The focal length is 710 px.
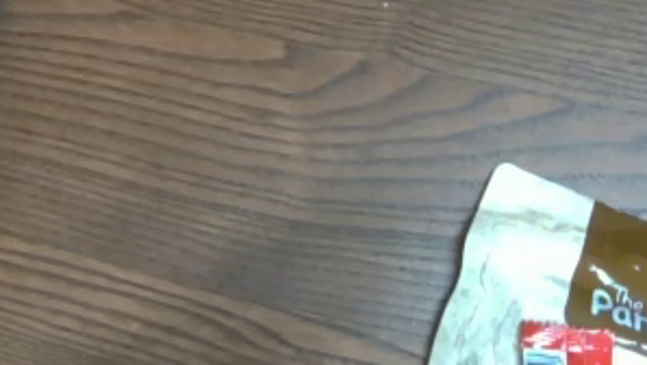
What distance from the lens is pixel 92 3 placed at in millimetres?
354

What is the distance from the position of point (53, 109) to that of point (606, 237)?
0.261 meters

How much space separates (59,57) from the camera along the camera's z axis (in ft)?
1.145

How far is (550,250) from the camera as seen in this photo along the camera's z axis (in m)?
0.294

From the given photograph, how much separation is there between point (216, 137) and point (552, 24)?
16.3 centimetres

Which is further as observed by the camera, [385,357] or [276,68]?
[276,68]

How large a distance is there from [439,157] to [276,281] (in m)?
0.091

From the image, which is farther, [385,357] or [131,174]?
[131,174]

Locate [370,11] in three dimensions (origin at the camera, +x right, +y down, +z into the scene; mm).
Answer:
(22, -81, 338)

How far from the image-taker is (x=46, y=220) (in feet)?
1.083

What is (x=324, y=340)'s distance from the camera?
30.6 cm

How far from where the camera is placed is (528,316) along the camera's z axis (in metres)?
0.281

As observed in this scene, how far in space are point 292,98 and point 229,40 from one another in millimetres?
44

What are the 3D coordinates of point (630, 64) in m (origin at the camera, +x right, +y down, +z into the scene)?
(0.136, -0.053, 0.321)

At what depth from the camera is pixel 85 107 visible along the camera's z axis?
1.120 ft

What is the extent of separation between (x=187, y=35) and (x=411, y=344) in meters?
0.180

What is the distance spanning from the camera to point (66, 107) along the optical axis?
1.123ft

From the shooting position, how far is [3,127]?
343mm

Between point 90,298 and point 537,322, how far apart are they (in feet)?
0.642

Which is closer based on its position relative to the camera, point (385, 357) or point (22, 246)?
point (385, 357)

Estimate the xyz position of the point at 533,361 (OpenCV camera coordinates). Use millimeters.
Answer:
(78, 67, 265)
